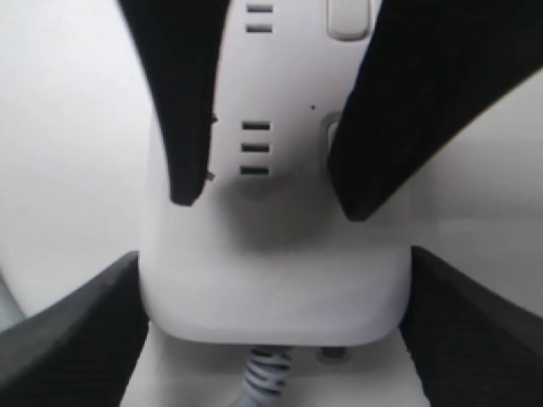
gripper-frame offset to the switch seen at (331, 136):
1 inch to the right, then 2 inches up, then 0 inches forward
